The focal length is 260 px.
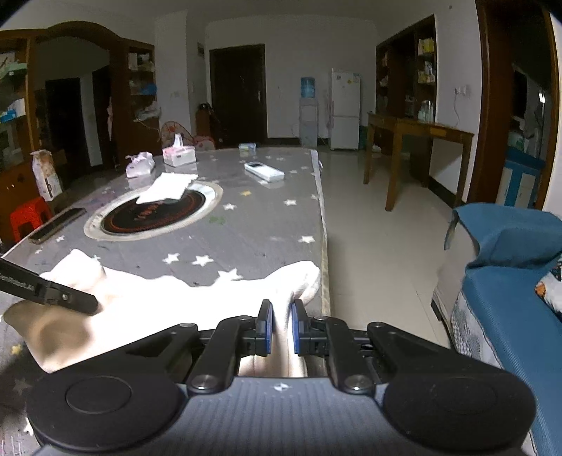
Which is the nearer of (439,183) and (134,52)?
(439,183)

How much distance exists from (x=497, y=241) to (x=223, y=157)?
1019mm

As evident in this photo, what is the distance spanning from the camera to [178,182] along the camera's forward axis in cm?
60.6

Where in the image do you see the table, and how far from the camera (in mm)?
(246, 225), 408 mm

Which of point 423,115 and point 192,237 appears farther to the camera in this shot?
point 423,115

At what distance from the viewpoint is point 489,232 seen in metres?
0.692

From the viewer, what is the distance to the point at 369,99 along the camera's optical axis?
404.5 cm

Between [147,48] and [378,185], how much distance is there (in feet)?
13.091

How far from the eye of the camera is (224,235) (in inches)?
14.92

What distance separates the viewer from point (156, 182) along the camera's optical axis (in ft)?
2.016

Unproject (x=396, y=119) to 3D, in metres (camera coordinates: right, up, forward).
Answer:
(0.864, 0.926, 1.663)

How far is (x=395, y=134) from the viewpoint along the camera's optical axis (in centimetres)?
173.1

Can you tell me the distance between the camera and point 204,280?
0.288 metres

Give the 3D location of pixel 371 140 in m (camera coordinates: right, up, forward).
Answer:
(0.939, 1.057, 2.434)

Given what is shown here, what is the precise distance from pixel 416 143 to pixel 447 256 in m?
2.334

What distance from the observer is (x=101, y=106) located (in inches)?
131.92

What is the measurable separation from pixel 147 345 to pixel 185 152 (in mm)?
840

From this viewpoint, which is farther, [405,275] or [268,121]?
[268,121]
